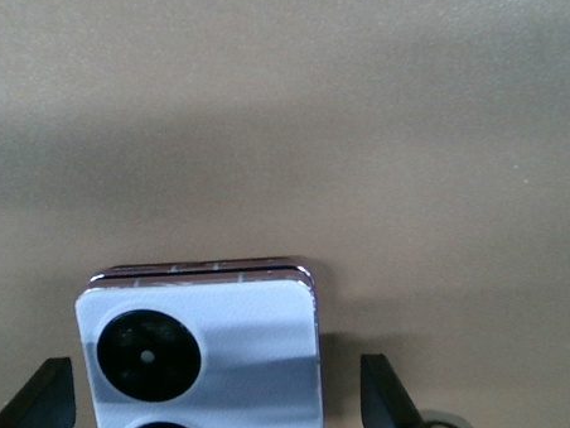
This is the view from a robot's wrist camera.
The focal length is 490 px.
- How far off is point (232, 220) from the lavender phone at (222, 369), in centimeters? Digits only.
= 4.4
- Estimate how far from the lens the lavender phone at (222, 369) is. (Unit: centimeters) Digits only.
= 14.6
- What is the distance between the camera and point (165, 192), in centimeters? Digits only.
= 14.9
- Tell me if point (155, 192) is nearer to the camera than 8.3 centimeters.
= Nope
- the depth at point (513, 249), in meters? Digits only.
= 0.154
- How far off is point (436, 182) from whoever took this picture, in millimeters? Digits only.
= 148
